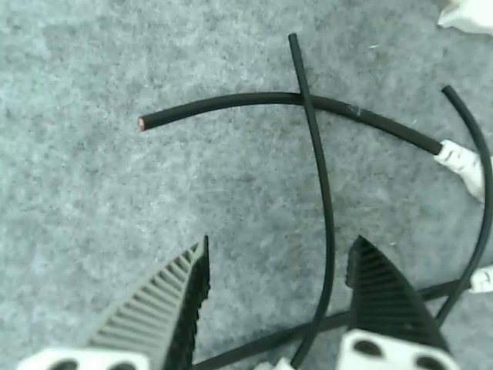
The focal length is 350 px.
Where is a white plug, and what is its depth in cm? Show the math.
Pixel: (457, 158)
Opposite edges: (441, 143), (484, 183)
Size in pixels = sqrt((484 - 441)^2 + (183 - 143)^2) = 59 px
Real size ≈ 2.5 cm
Depth = focal length * real size / size in pixels = 350 * 2.5 / 59 = 14.8 cm
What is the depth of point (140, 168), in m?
0.14
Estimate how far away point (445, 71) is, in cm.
15.0
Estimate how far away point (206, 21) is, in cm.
13.5
